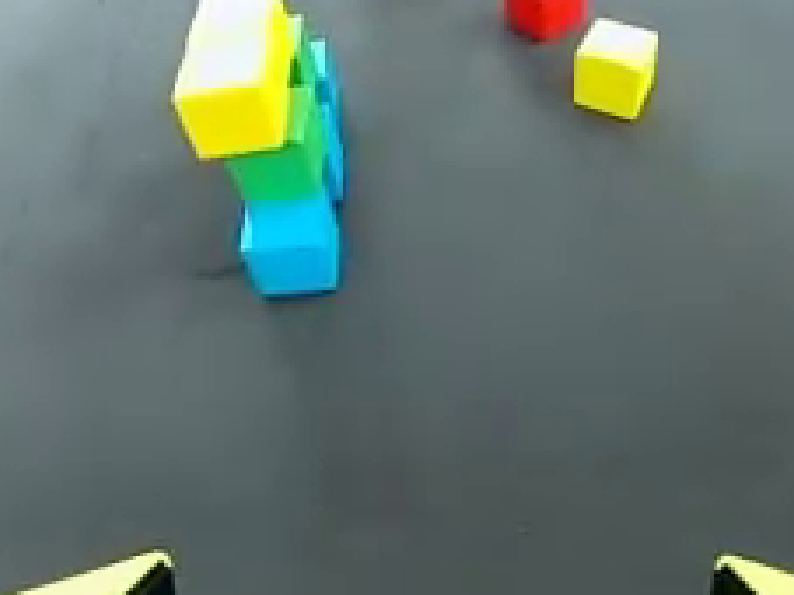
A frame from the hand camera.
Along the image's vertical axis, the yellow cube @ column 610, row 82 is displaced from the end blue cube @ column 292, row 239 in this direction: up.
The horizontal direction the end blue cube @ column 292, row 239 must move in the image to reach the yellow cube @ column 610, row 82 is right.
